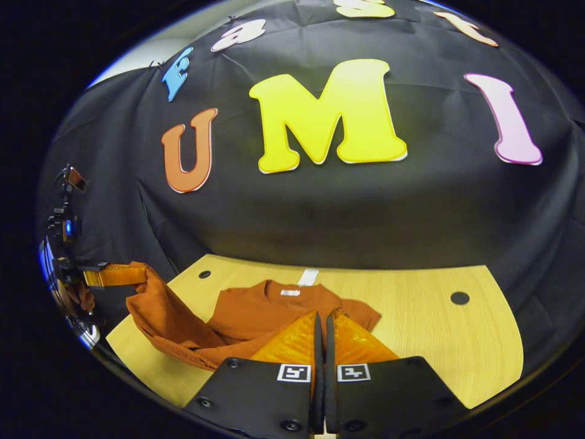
From the camera's viewpoint, is pixel <412, 132> closer in than pixel <386, 207>?
Answer:
yep
Need depth of pixel <234, 136> from the camera. Measure in centimeters.
Answer:
50.9cm
Is pixel <233, 108> more remote from the camera than pixel <200, 283>?
Answer:
nope
